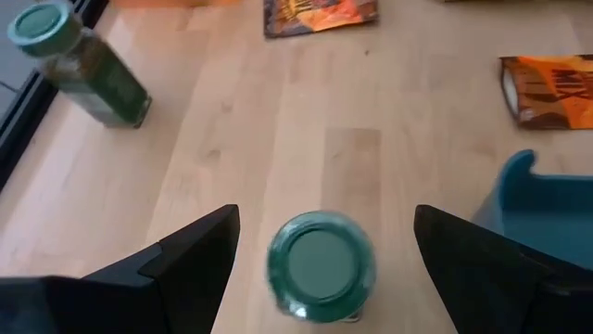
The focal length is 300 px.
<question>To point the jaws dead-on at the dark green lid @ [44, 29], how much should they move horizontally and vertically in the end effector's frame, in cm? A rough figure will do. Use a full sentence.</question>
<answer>The in-plane displacement from the gripper axis to the dark green lid @ [44, 29] amounts to 19 centimetres to the left and 8 centimetres up.</answer>
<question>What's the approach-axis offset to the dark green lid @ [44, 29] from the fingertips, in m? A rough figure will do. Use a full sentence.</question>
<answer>Depth-wise, along the approach, the dark green lid @ [44, 29] lies in front of the fingers by 0.13 metres.</answer>
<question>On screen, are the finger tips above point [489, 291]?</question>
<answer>Yes.</answer>
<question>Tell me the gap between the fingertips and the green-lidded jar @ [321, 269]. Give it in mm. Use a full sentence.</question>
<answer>The green-lidded jar @ [321, 269] is located 24 millimetres from the end effector's fingertips.</answer>
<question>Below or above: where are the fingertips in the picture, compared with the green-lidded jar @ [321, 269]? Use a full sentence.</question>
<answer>The fingertips appear above the green-lidded jar @ [321, 269] in the picture.</answer>
